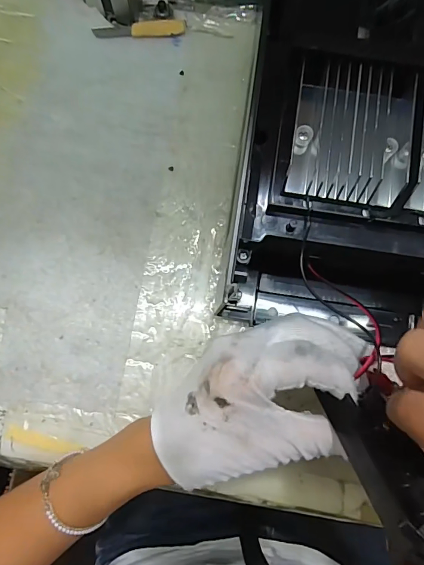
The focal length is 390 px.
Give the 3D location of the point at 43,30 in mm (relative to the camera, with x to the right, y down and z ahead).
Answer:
(-153, -228, 355)

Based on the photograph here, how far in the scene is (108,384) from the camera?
12.14 inches

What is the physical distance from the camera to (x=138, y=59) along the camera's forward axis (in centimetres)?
35.1

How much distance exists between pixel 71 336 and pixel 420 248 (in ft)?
0.854

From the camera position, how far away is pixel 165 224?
0.332 m

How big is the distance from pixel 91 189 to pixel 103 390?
0.168m

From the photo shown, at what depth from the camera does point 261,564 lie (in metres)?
0.371

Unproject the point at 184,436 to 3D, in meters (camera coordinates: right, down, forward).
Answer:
(-0.015, 0.083, 0.210)

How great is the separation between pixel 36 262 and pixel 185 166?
0.493ft

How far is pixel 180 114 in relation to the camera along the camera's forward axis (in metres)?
0.351

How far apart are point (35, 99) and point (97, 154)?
0.078 meters

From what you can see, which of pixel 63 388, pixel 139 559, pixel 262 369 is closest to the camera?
pixel 262 369

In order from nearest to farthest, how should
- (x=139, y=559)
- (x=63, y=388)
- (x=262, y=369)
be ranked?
(x=262, y=369) → (x=63, y=388) → (x=139, y=559)

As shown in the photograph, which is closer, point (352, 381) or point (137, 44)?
point (352, 381)

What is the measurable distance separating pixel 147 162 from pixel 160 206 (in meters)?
0.042

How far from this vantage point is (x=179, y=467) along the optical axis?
0.216 meters

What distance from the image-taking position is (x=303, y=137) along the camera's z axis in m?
0.232

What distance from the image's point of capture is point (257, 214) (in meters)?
0.232

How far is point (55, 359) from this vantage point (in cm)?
31.1

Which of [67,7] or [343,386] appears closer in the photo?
[343,386]

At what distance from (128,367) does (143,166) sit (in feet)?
0.563

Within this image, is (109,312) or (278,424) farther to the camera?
(109,312)

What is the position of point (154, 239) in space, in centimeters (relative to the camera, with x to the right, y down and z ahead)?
(-4.8, -3.6, 32.8)
